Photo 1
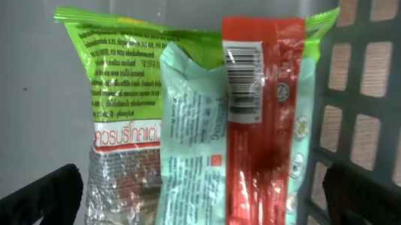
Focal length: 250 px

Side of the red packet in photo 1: right.
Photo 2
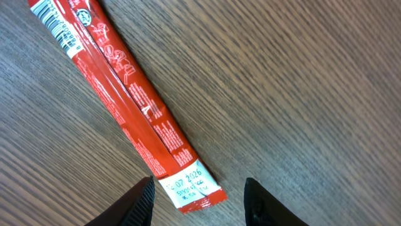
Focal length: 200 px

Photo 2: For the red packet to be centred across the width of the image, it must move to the right.
